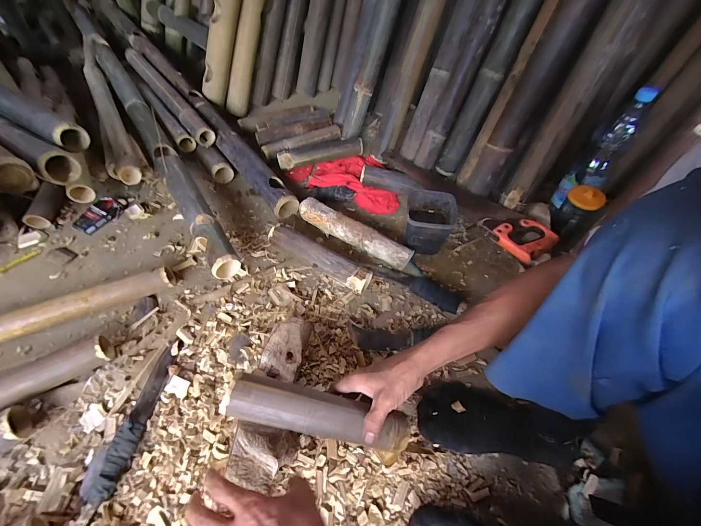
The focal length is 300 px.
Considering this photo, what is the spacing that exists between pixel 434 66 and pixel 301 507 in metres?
0.94

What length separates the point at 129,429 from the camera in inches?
18.70

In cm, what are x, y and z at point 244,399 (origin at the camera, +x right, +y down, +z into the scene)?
(-14.3, 18.5, 40.1)

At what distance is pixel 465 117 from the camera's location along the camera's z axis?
0.83m

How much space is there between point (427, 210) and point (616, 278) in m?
0.55

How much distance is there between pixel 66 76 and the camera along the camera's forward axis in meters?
1.18

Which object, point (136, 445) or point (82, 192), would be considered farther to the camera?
point (82, 192)

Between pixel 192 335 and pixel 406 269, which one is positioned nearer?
pixel 192 335

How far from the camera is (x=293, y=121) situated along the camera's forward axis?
102.5 cm

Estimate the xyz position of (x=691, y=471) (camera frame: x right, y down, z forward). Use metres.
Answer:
(0.319, 0.195, 0.277)

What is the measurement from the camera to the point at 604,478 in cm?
45.5

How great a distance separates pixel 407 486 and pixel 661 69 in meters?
1.06

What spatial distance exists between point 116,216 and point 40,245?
0.17m

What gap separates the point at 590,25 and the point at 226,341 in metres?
0.94

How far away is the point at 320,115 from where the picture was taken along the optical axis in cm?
104.4

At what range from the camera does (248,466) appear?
16.99 inches

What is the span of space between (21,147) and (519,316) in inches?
36.08

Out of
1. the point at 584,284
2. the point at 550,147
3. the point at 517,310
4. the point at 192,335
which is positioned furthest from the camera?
the point at 550,147

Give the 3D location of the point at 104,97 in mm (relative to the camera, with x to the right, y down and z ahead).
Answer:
(-724, -489, 874)

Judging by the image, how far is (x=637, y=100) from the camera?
1.993ft

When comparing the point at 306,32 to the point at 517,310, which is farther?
the point at 306,32

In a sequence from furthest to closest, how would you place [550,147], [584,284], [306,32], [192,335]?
[306,32]
[550,147]
[192,335]
[584,284]

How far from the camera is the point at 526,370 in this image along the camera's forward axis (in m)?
0.34
